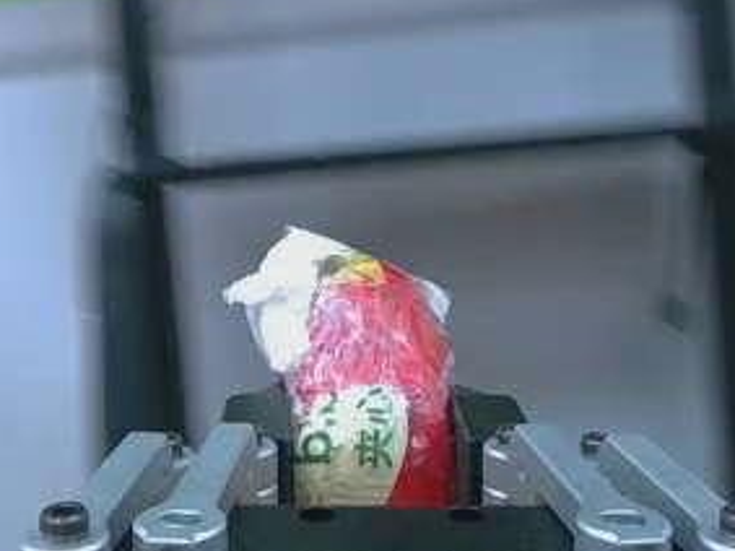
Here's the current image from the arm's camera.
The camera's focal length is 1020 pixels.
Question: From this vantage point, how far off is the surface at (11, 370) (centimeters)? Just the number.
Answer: 110.8

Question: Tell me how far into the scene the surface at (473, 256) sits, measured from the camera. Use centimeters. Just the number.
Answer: 104.3

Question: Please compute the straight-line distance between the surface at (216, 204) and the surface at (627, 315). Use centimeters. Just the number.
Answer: 43.2

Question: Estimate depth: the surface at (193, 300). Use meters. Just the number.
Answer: 1.074

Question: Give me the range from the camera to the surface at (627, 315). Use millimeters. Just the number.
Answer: 1039

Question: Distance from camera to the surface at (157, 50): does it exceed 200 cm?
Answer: no

